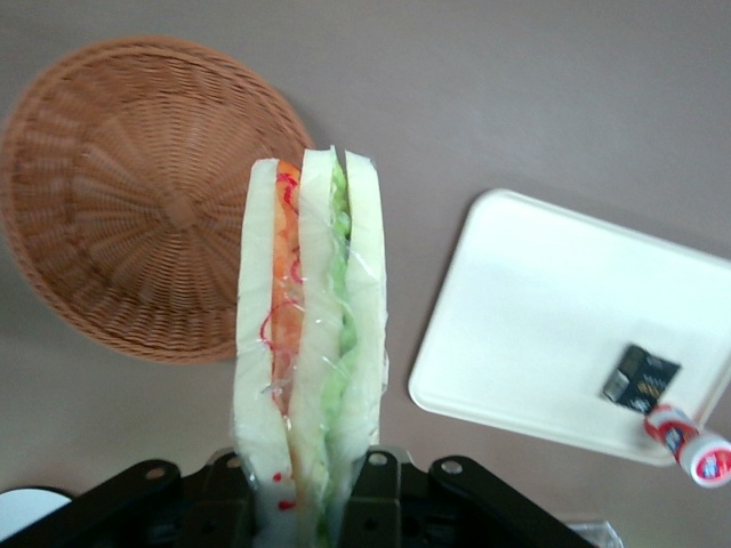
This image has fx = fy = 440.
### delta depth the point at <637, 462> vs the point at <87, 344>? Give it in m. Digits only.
0.087

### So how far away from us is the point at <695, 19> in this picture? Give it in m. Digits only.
0.427

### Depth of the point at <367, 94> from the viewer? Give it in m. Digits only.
0.429

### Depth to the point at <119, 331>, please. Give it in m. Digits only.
0.431

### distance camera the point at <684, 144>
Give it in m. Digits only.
0.459

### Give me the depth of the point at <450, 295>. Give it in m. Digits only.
0.489

